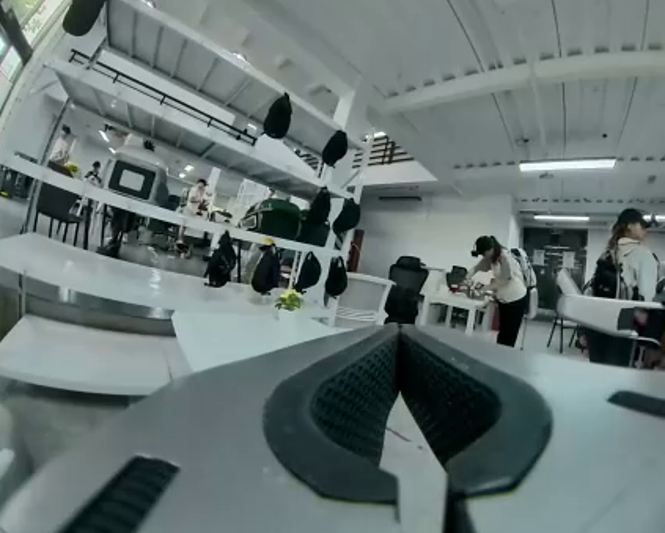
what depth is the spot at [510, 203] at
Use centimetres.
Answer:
Approximately 363.3 centimetres
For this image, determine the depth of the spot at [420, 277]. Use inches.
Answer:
Approximately 108.0 inches
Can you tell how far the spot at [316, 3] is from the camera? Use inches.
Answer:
Approximately 48.7 inches
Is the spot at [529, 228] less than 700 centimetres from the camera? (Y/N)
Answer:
Y
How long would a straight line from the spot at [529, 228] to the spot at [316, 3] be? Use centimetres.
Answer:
Approximately 585.2 centimetres
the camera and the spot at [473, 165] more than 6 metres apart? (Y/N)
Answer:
N
